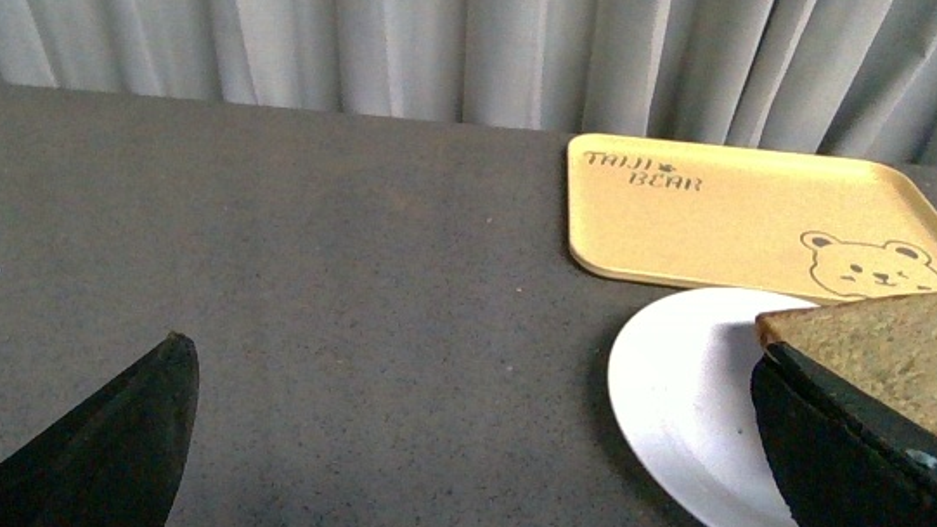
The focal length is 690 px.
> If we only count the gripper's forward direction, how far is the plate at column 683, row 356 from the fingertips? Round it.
10 in
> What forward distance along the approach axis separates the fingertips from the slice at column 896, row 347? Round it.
8 in
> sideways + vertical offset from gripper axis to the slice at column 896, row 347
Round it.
right 10 in, then down 7 in
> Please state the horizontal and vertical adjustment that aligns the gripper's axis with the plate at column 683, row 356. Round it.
right 6 in, then down 9 in
